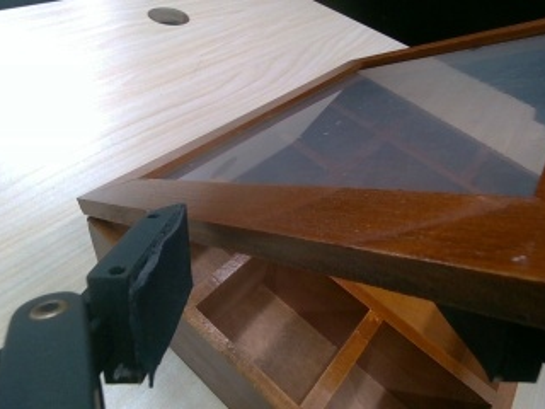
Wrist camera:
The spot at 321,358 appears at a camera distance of 7.8in.
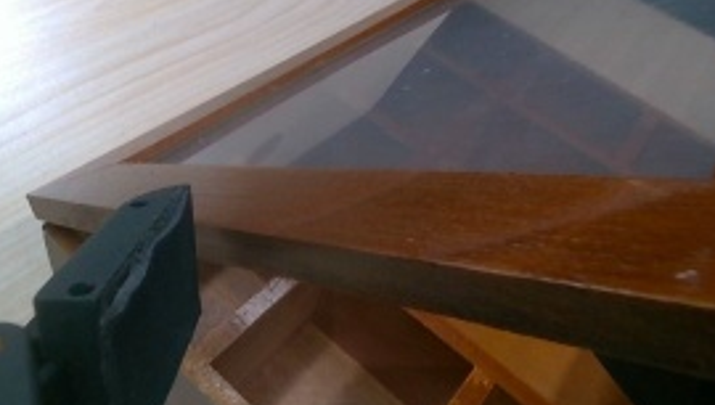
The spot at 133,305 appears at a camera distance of 2.8in.
